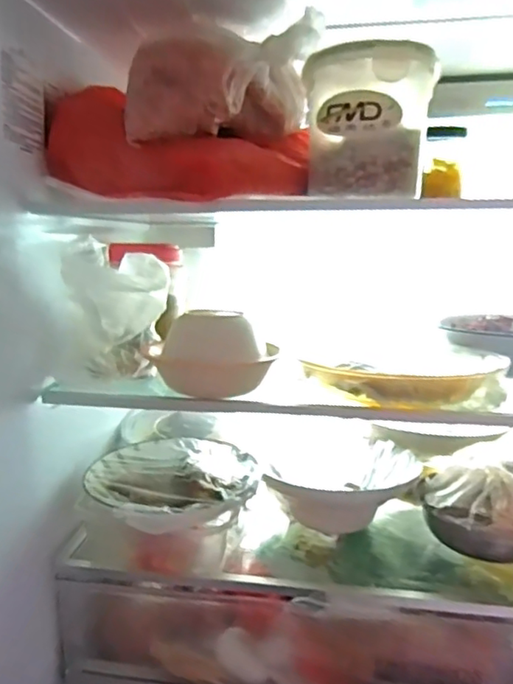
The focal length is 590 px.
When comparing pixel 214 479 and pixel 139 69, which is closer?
pixel 139 69

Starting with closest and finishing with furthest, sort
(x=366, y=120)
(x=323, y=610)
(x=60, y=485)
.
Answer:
1. (x=366, y=120)
2. (x=323, y=610)
3. (x=60, y=485)

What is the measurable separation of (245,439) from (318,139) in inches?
14.60

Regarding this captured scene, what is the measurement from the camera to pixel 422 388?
1.595ft

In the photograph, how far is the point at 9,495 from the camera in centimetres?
53.2

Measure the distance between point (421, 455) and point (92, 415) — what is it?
1.314ft

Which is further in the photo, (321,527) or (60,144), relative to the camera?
(321,527)

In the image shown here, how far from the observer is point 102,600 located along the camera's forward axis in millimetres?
612

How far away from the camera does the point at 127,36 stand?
63.0 centimetres

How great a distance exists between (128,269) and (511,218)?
1.843 feet

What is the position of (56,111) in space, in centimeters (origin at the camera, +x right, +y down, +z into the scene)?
(-18.2, -20.9, 53.8)

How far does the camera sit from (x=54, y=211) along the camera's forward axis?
0.551 m

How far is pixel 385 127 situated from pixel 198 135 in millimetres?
152

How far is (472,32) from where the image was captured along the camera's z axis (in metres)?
0.681

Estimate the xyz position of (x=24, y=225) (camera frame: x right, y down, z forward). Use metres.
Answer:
(-0.209, -0.105, 0.526)

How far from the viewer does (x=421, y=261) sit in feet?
2.901

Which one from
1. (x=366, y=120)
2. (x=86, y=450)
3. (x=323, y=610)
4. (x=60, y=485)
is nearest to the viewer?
(x=366, y=120)

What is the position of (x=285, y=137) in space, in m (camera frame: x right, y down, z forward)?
(0.026, -0.189, 0.564)

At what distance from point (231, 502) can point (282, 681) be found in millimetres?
192

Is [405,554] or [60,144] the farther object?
[405,554]

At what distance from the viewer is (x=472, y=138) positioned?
746mm

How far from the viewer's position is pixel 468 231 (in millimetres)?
861

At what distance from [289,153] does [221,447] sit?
316 mm
